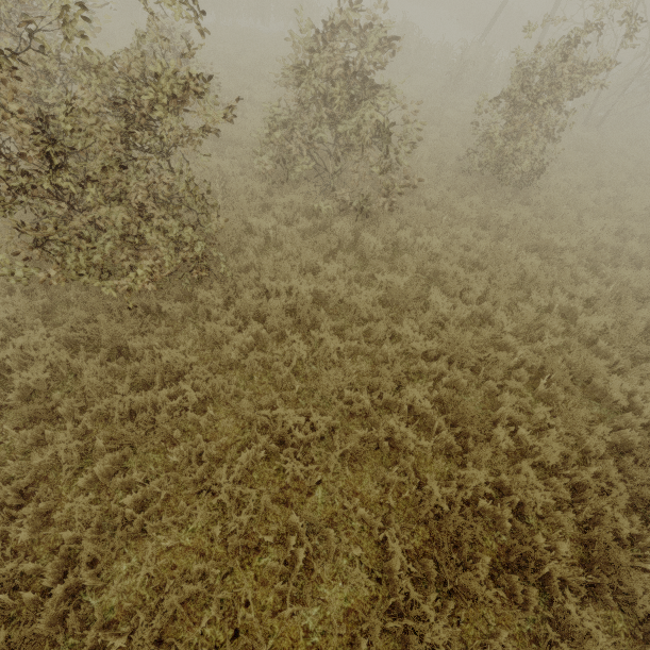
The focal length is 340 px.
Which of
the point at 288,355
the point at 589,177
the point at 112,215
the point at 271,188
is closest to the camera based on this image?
the point at 112,215

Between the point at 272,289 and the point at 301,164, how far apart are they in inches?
143

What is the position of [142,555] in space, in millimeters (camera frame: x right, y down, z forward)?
(-2025, 2546, 3758)

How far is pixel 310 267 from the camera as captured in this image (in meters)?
7.03

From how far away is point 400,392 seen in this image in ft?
17.9

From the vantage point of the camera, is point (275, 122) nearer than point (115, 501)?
No

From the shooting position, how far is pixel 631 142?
14308 mm

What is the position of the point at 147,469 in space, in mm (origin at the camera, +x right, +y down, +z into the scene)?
(-2200, 1784, 4196)

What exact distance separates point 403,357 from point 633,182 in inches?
491

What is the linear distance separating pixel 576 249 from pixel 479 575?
27.5 feet

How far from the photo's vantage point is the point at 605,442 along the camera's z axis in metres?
5.64

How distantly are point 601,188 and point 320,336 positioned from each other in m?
11.6

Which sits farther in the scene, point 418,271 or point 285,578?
point 418,271

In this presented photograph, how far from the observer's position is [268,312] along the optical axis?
5827 mm

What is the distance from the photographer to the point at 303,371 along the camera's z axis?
224 inches

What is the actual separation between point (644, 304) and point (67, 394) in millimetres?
11359

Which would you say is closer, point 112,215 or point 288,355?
point 112,215

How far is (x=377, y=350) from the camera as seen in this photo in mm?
6141

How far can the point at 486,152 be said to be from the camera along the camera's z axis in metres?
8.62

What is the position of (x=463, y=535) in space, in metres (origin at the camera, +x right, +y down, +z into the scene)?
(1.72, 2.62, 4.29)

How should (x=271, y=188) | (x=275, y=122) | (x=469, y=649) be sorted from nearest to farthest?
(x=469, y=649) → (x=275, y=122) → (x=271, y=188)

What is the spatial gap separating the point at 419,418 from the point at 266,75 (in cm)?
1446

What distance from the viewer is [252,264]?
689cm
